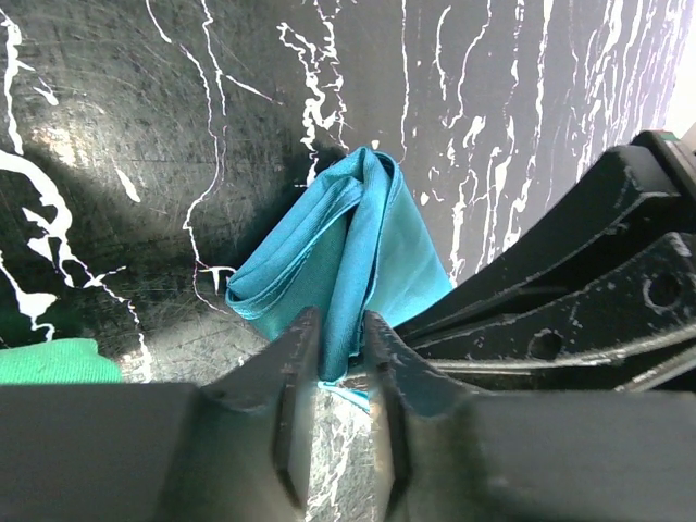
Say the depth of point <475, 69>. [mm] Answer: 220 mm
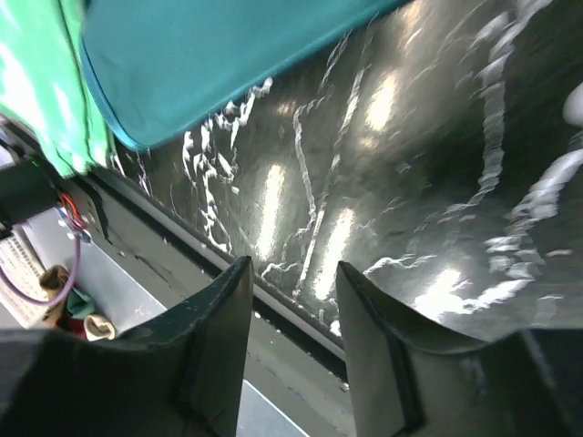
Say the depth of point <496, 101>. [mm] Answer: 112 mm
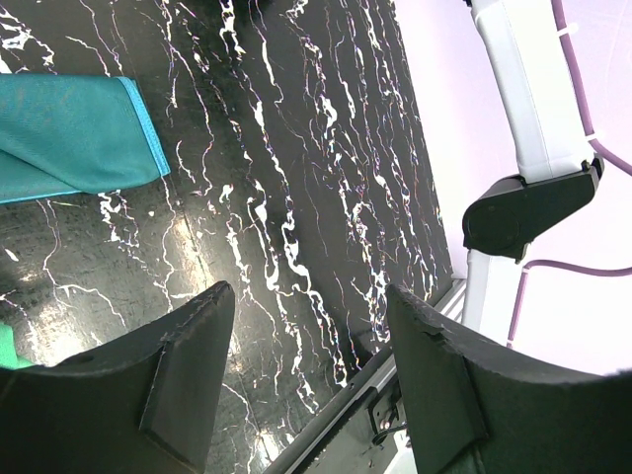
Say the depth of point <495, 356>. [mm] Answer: 73 mm
